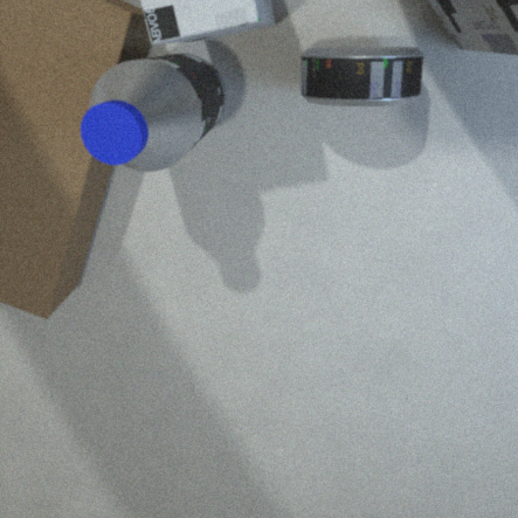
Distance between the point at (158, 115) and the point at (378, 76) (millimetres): 147 mm
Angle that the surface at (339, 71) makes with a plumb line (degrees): 66 degrees
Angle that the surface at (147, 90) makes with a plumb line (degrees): 26 degrees
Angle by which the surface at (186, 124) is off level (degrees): 64 degrees
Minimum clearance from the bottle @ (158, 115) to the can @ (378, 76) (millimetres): 60 mm
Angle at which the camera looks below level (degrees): 68 degrees
